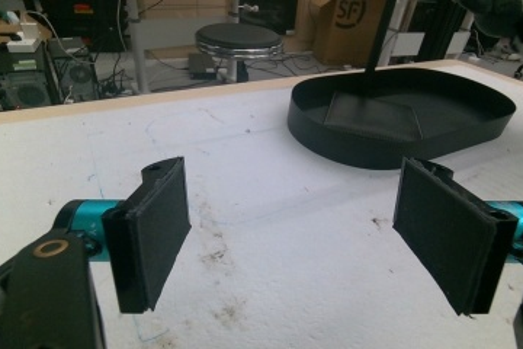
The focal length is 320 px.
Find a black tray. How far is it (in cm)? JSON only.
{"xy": [426, 112], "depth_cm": 40.6}
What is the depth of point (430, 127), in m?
0.373
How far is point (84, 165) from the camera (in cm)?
25.8
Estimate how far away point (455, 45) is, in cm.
238.8
